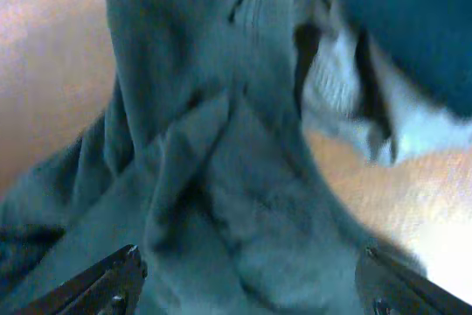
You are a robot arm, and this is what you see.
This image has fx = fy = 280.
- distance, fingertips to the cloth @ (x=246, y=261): 2.6 in
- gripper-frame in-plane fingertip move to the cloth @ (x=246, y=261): left by 0.1 in; down by 1.8 in
